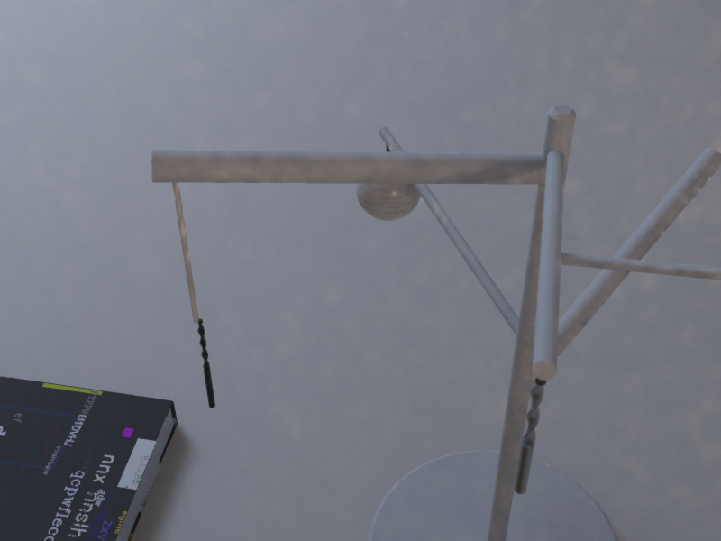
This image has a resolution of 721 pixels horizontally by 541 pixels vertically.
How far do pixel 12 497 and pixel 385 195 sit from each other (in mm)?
301

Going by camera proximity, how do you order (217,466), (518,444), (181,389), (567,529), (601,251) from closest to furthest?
1. (518,444)
2. (567,529)
3. (217,466)
4. (181,389)
5. (601,251)

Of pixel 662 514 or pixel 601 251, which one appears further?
pixel 601 251

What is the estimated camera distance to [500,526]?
605 millimetres

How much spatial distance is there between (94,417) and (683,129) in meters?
0.61

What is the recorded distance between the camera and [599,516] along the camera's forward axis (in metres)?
0.65

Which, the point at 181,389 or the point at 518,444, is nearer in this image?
the point at 518,444

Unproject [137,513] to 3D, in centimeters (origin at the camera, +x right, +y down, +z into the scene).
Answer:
(-14.3, 15.6, 66.6)

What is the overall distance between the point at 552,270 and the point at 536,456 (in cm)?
38.4

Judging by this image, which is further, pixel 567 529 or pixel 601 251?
pixel 601 251

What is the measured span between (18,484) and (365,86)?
55.1 centimetres

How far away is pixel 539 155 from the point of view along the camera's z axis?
0.43 meters

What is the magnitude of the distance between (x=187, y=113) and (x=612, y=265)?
0.64 m

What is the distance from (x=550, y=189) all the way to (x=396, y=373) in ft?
1.25

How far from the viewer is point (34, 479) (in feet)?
2.16

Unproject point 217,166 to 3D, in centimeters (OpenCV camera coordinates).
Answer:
(-5.6, -4.1, 40.9)

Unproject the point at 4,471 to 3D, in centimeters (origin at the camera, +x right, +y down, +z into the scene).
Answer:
(-22.7, 12.8, 66.2)

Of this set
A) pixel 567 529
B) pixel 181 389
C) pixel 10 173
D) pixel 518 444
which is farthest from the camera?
pixel 10 173

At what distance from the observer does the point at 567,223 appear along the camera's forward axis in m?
0.88

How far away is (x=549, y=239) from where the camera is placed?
0.36 meters

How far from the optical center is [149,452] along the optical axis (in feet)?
2.21

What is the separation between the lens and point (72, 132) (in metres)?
0.98

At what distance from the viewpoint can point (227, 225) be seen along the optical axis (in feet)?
2.89
